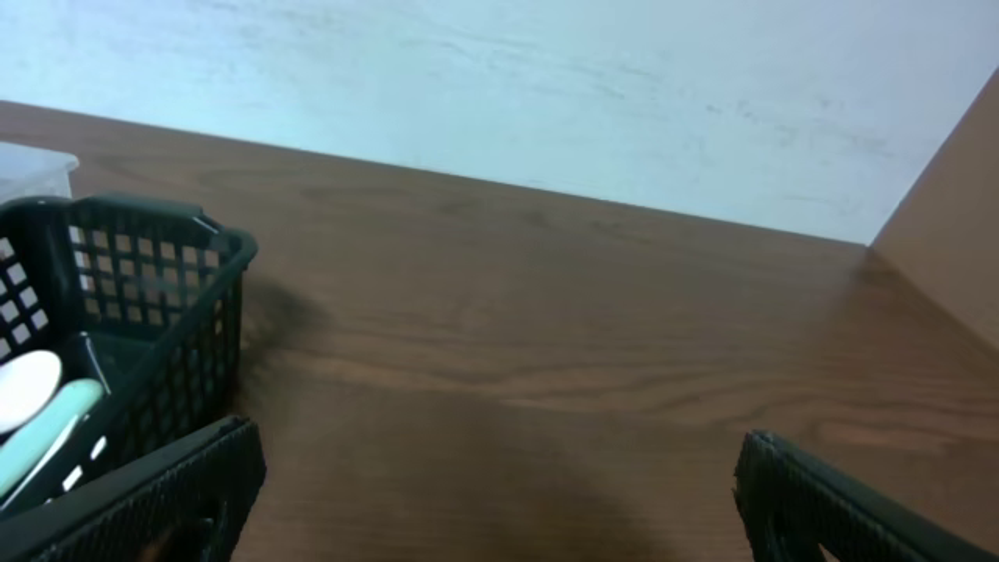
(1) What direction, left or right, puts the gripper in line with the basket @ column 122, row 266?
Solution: Left.
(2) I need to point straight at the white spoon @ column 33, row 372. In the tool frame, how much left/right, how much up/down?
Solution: Left 234 mm, then down 77 mm.
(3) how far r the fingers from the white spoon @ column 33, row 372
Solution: 283 mm.
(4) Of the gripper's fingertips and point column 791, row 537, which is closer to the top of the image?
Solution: The gripper's fingertips.
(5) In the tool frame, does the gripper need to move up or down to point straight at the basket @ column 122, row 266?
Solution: Down.
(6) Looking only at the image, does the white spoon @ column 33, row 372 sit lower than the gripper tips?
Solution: No.
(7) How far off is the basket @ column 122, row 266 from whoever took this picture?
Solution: 285 mm.
